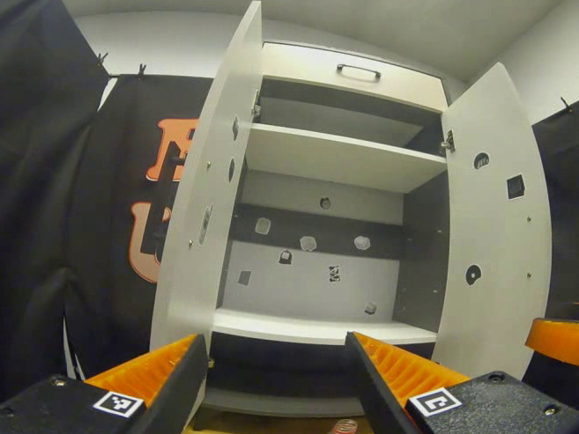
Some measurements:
| depth order pixel (360, 198) vs pixel (449, 31) - farther | pixel (449, 31) |
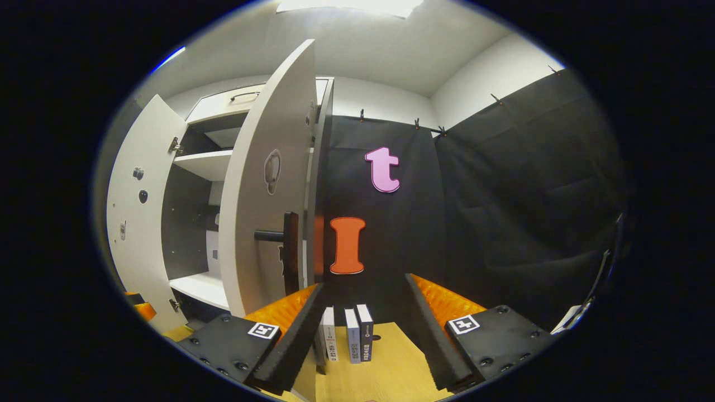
| depth order pixel (208, 209) vs pixel (422, 177) - farther | pixel (422, 177) |
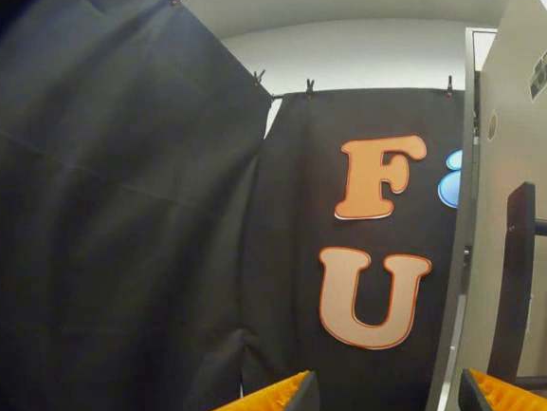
| depth order pixel (446, 160) vs pixel (154, 281) - farther | pixel (446, 160) |
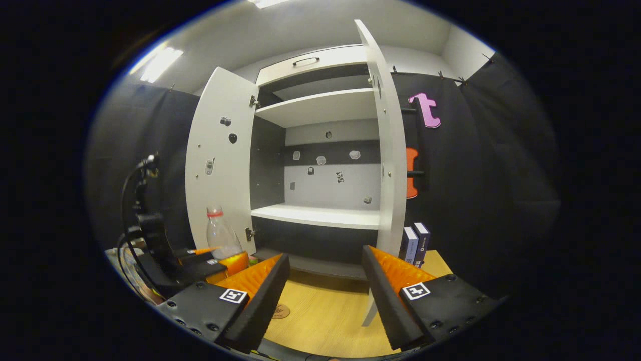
| depth order pixel (233, 214) vs pixel (290, 167) - farther | pixel (290, 167) |
